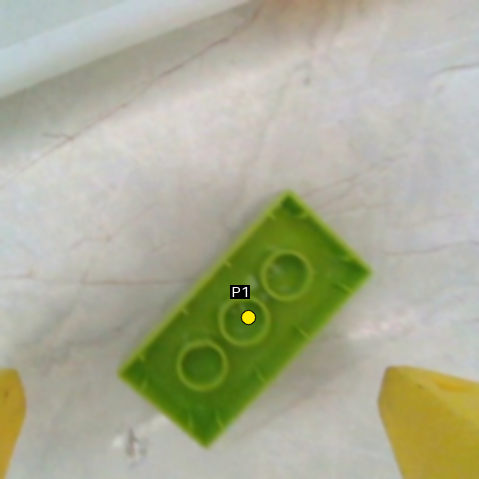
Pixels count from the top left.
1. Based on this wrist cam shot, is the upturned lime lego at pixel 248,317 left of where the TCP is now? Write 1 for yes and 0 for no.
0
